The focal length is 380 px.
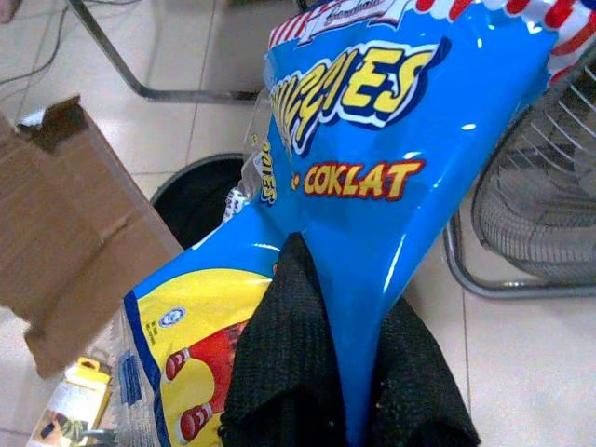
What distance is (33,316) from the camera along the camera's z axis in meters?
0.287

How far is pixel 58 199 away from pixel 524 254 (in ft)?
1.419

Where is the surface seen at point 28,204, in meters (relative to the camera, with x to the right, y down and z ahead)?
(-0.206, -0.011, 0.274)

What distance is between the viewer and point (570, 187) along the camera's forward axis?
1.002 feet

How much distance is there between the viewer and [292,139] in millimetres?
88

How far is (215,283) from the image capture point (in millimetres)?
115

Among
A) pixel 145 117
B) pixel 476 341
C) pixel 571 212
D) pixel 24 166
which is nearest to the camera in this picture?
pixel 24 166

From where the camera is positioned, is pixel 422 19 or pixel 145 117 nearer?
pixel 422 19

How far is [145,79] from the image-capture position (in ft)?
3.162

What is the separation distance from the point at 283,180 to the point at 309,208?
0.045m

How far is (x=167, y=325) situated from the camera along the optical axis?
110mm

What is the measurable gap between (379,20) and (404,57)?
0.047ft

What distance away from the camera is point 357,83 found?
0.071 meters

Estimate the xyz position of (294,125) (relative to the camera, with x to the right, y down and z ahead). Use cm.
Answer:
(-0.2, -2.2, 8.8)

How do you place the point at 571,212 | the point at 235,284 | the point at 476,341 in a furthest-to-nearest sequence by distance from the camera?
the point at 476,341 > the point at 571,212 > the point at 235,284

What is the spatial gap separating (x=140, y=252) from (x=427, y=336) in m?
0.330

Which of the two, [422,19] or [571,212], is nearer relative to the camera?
[422,19]

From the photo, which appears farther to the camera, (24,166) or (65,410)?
(65,410)

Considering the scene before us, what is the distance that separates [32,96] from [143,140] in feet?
1.469

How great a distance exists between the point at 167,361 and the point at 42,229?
248mm

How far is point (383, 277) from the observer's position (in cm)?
6.0

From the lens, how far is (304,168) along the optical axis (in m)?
0.079

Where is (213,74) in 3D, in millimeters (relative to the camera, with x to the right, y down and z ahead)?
(-221, -356, 916)
